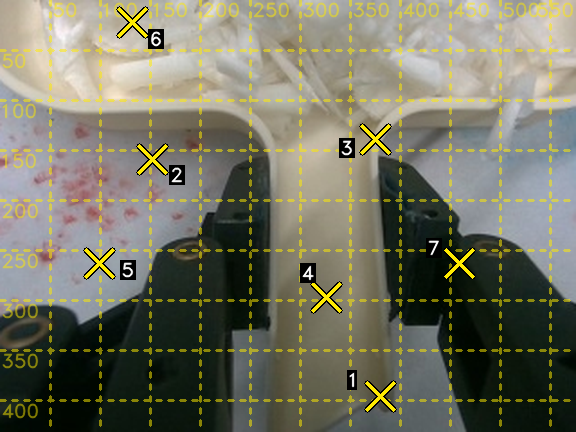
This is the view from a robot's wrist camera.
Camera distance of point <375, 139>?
3.4 in

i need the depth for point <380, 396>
3.3 in

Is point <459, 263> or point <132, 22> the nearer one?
point <459, 263>

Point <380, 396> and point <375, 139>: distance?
2.2 in

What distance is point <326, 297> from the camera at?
3.5 in

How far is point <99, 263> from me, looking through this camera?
4.3 in

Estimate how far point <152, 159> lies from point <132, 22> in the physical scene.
1.4 in

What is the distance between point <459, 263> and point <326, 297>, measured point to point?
1.4 in

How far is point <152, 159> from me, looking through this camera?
4.4 in

